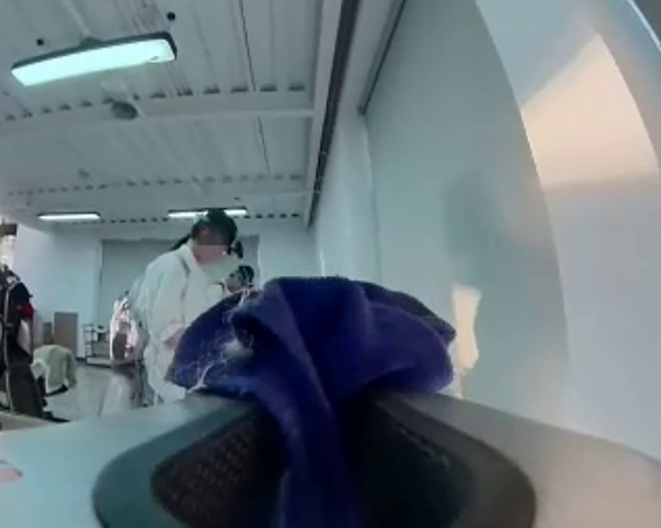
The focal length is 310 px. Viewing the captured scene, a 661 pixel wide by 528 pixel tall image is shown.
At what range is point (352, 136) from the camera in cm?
237.5

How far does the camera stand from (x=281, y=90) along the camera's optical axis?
2579mm

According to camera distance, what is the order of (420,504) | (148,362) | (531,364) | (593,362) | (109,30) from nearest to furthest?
(420,504) → (593,362) → (531,364) → (148,362) → (109,30)

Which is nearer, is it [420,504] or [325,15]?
[420,504]

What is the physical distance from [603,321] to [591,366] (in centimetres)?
7.2

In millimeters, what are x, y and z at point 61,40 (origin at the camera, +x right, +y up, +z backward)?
(-1987, 1617, -1564)

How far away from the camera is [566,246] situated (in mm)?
428

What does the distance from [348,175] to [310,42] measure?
1083 millimetres

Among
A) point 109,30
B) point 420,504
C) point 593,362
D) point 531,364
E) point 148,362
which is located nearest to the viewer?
point 420,504

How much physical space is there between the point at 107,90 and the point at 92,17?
77.8 cm

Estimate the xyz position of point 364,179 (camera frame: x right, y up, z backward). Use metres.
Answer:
(0.255, 0.618, -2.280)

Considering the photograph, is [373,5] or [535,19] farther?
[373,5]

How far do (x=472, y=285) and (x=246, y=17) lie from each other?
7.253 feet

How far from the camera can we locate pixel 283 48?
6.953ft

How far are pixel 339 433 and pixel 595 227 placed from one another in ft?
1.535

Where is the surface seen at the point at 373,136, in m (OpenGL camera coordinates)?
(0.317, 0.931, -2.201)

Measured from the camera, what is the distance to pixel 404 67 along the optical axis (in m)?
1.550

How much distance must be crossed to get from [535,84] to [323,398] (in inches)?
23.53

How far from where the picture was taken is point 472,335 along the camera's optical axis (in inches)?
40.25

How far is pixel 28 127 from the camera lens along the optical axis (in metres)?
2.269

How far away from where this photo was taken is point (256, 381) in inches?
3.81

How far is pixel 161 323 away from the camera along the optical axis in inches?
45.77

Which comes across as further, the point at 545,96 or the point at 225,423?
the point at 545,96
